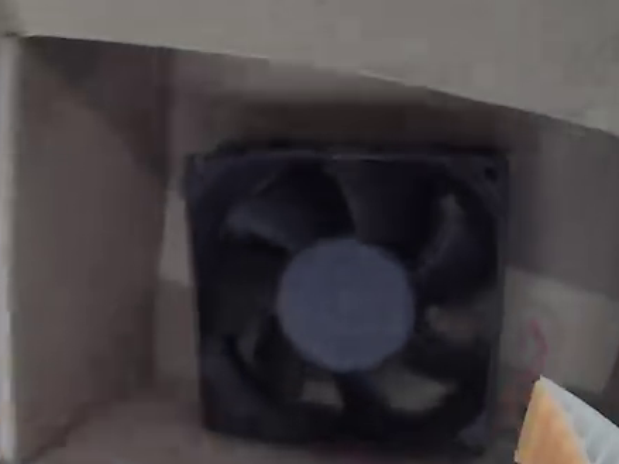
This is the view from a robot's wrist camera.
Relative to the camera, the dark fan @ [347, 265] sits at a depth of 21.0 centimeters.
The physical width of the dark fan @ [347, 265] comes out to 9.2 centimeters.
